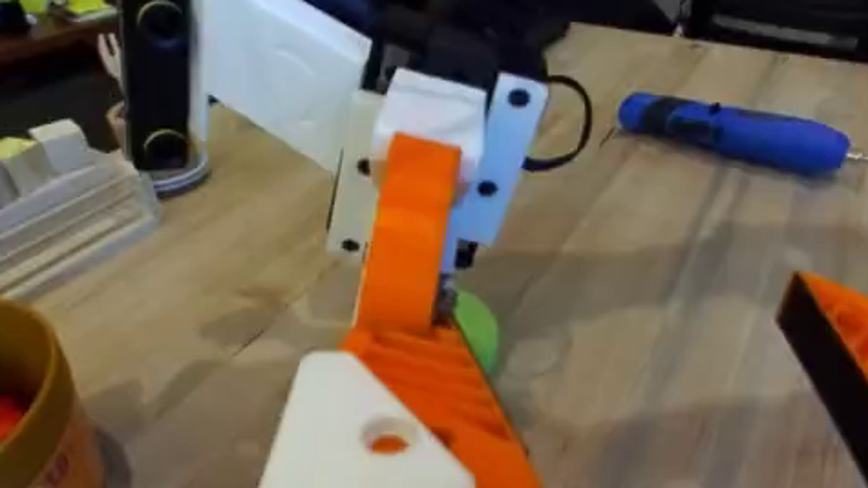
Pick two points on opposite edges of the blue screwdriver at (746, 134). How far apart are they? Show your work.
Physical size ≈ 4.5 cm
Opposite edges: (741, 160), (752, 110)
Size in pixels = √((752 - 741)² + (160 - 110)²) = 51 px
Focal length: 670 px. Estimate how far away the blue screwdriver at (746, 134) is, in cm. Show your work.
Distance from the camera = focal length · physical size / size in pixels = 670 · 4.5 / 51 = 59.1 cm
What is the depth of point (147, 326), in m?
0.442
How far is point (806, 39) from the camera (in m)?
1.608
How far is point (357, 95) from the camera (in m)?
0.238
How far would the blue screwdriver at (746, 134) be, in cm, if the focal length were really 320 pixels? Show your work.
Distance from the camera = focal length · physical size / size in pixels = 320 · 4.5 / 51 = 28.2 cm
